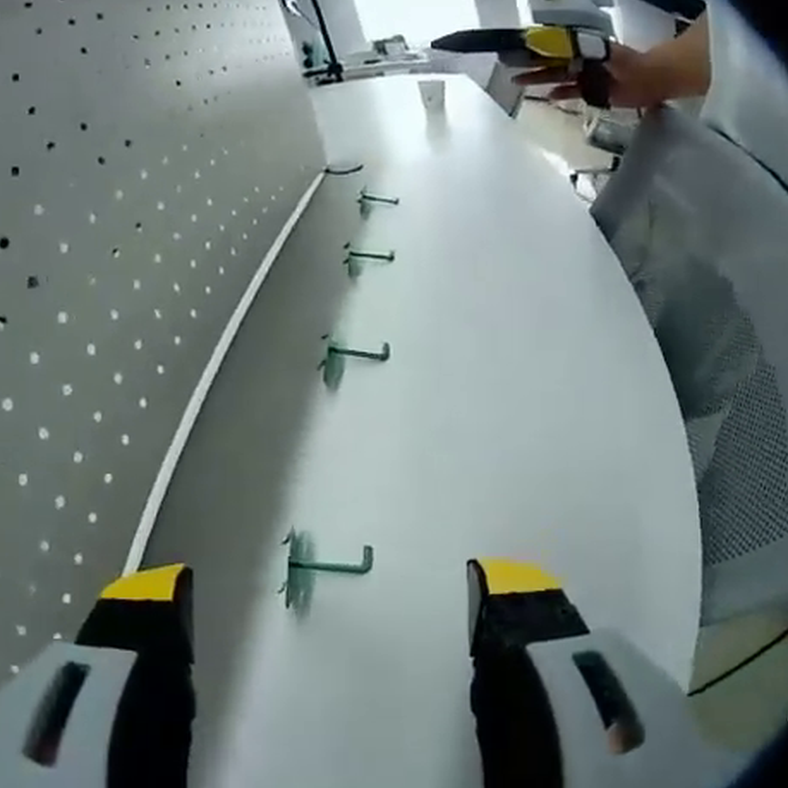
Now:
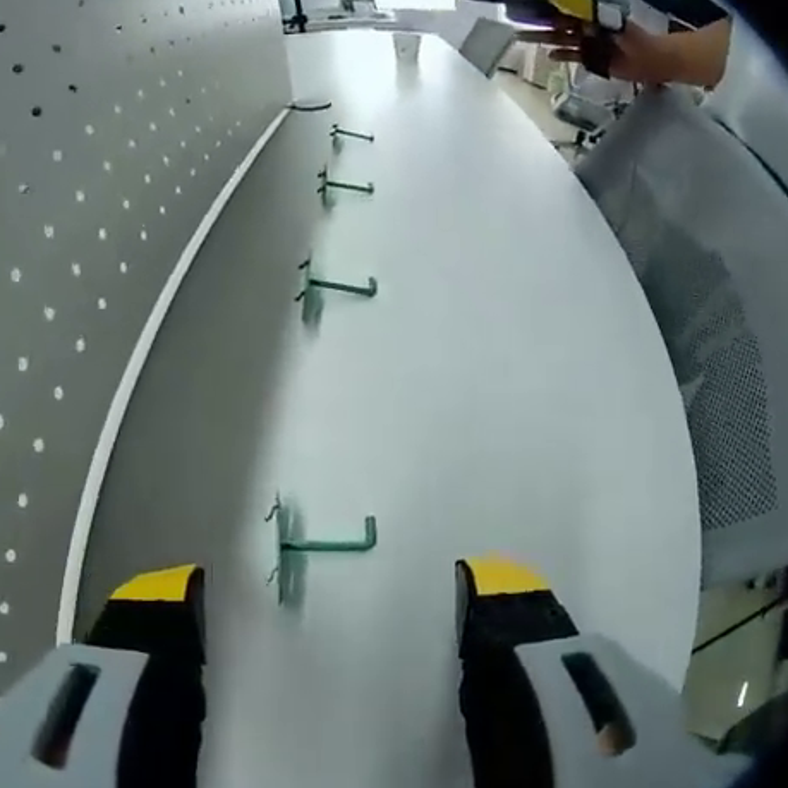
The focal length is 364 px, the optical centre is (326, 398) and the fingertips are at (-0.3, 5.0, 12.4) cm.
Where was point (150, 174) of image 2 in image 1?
[195, 259]
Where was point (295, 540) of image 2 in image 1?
[303, 560]
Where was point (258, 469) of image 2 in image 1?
[279, 510]
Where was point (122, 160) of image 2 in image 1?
[170, 250]
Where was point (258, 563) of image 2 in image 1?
[273, 584]
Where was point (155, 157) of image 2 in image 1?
[198, 243]
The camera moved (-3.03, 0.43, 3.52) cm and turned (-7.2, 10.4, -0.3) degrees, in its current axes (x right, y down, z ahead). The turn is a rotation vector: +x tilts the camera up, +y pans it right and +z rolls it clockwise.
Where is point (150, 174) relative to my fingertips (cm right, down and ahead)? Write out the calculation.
Match in image 1: (195, 259)
Lens distortion: too large to triangulate
Depth by eye ≈ 16.8 cm
Right of the camera ≈ -10.5 cm
Down from the camera ≈ -13.4 cm
From the fingertips = (right, down, depth) - fingertips = (-10.5, -13.4, 16.8) - (-0.3, 5.0, 12.4) = (-10.2, -18.4, 4.4) cm
Between the fingers? no
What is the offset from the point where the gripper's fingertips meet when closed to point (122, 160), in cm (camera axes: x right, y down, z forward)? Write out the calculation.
Match in image 1: (170, 250)
Lens distortion: too large to triangulate
Depth by eye ≈ 14.1 cm
Right of the camera ≈ -11.0 cm
Down from the camera ≈ -12.8 cm
From the fingertips = (right, down, depth) - fingertips = (-11.0, -12.8, 14.1) - (-0.3, 5.0, 12.4) = (-10.7, -17.8, 1.7) cm
Between the fingers? no
